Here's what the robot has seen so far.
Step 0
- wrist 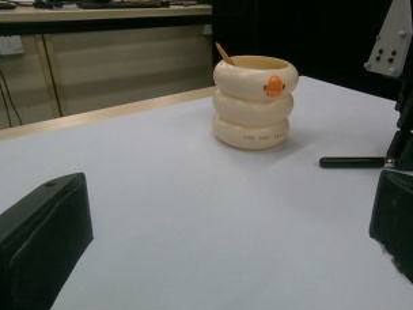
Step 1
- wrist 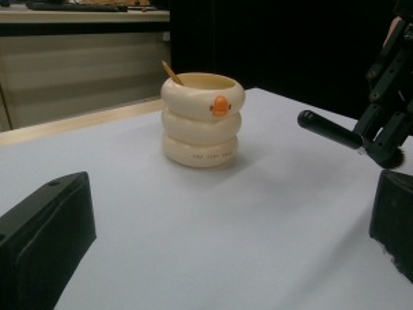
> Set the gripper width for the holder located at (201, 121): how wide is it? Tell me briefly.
Around 9.9cm, I'd say.
